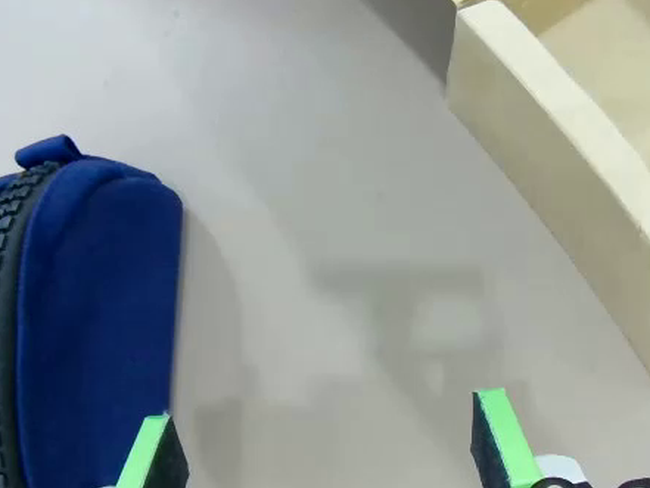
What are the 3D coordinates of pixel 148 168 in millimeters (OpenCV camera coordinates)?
(-94, -41, 274)

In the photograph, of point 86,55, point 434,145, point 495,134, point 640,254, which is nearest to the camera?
point 640,254

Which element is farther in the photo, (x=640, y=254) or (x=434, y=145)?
(x=434, y=145)

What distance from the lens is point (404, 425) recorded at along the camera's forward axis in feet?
0.783

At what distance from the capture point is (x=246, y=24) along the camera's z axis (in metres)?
0.279

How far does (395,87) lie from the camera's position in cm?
26.2

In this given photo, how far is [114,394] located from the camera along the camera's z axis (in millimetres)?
216

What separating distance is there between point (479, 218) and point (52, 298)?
0.191 m

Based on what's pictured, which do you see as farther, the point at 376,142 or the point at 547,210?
the point at 376,142

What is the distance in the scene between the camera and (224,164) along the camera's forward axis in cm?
26.8

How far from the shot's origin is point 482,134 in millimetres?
241

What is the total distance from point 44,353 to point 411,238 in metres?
0.168

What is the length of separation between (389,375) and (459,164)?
0.349 feet

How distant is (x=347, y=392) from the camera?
0.244 m

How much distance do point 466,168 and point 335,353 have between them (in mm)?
109

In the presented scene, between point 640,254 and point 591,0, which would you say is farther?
point 591,0

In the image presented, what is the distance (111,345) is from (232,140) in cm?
12.0

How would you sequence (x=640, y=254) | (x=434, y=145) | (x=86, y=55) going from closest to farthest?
(x=640, y=254) < (x=434, y=145) < (x=86, y=55)

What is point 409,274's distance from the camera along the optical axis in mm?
248

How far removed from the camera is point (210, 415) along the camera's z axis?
9.92 inches

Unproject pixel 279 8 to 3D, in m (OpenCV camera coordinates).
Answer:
(-0.025, -0.132, 0.278)

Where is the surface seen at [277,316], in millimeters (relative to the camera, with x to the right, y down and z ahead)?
(-23, 35, 254)

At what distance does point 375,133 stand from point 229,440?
16.8cm
